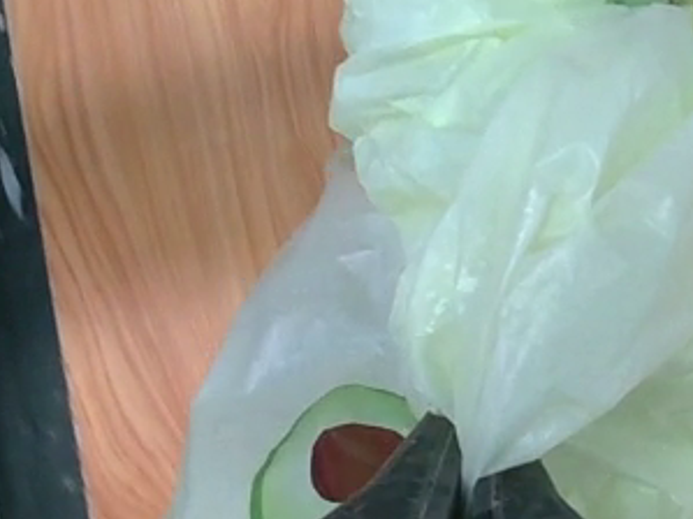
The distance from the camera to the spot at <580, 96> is 0.13 metres.
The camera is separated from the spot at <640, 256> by 0.13 metres.
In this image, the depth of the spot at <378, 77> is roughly 0.15 metres.
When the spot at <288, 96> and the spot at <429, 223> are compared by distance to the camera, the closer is the spot at <429, 223>.
